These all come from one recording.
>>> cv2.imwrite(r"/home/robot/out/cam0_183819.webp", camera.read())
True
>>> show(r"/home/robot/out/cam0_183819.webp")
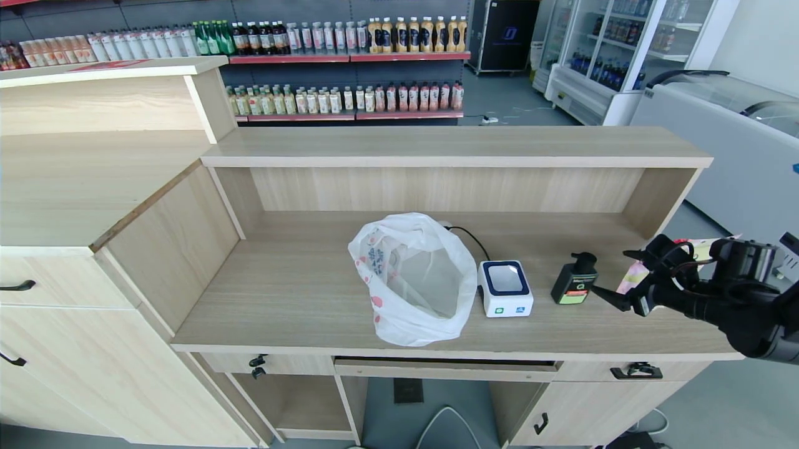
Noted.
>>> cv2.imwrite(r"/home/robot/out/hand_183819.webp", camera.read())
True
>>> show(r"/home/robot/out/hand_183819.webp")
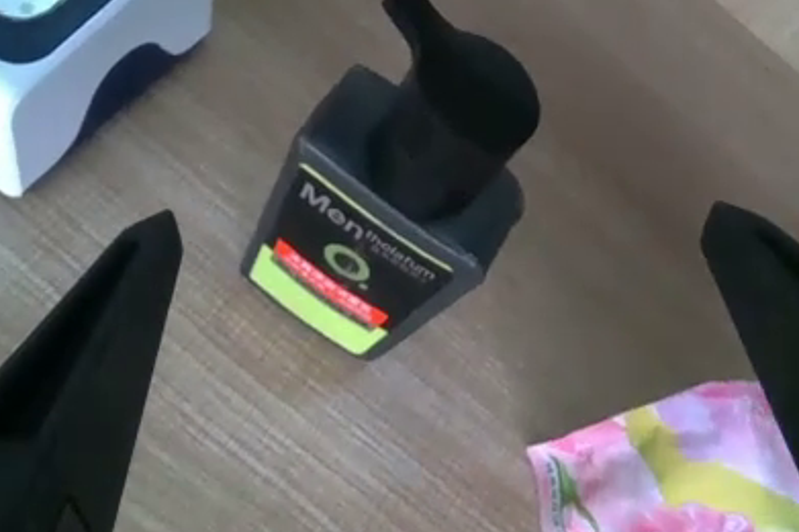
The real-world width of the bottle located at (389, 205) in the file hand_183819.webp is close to 6 cm.
